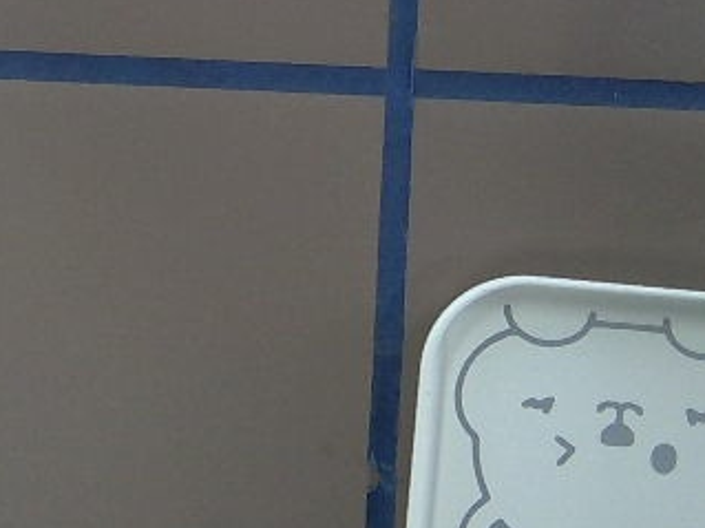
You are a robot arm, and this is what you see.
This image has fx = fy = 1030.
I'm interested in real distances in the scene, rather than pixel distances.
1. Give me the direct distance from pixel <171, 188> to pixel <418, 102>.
9.0 cm
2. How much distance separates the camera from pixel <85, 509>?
35.5 cm
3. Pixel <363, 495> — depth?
36.6 cm
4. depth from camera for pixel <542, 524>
37.2 cm
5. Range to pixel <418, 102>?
35.4 cm
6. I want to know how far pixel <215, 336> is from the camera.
35.4 cm
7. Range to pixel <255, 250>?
35.3 cm
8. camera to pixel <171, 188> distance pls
34.7 cm
